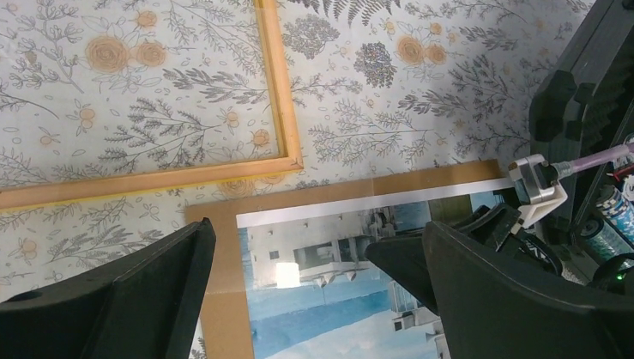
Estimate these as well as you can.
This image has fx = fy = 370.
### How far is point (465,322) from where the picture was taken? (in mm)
106 mm, roughly.

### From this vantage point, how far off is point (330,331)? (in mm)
Close to 395 mm.

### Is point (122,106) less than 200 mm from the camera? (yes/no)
No.

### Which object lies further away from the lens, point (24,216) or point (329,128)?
Point (329,128) is the more distant one.

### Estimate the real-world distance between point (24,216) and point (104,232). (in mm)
~67 mm

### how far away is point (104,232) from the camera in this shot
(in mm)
Somewhere near 349 mm.

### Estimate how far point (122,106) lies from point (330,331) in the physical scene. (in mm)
Straight line: 317 mm.

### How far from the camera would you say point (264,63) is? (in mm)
It's about 420 mm away.

